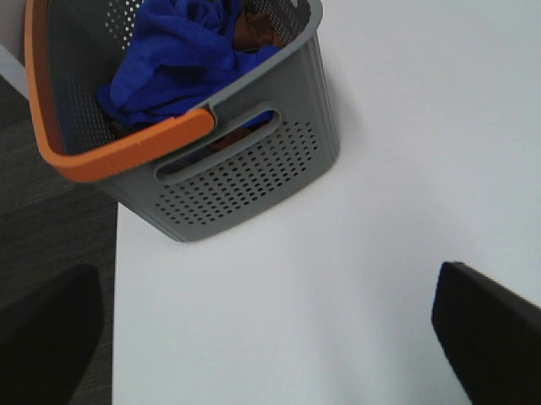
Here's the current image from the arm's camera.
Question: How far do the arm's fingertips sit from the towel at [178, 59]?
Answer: 444 mm

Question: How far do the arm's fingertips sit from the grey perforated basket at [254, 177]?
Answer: 301 mm

